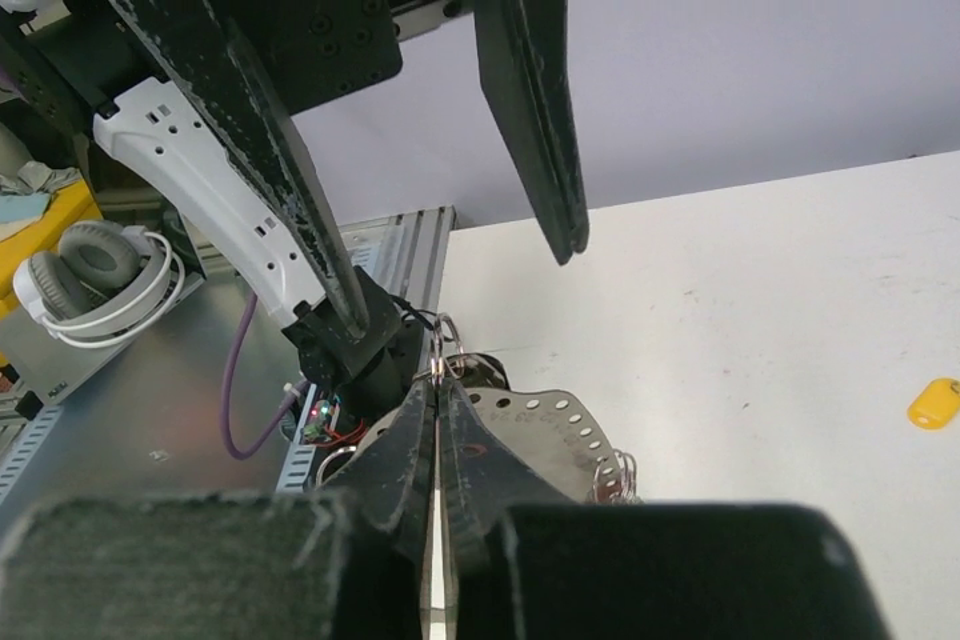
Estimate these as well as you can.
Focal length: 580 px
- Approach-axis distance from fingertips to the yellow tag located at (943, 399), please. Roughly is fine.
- Approximately 14 centimetres.
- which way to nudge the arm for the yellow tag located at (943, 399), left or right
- The yellow tag located at (943, 399)? right.
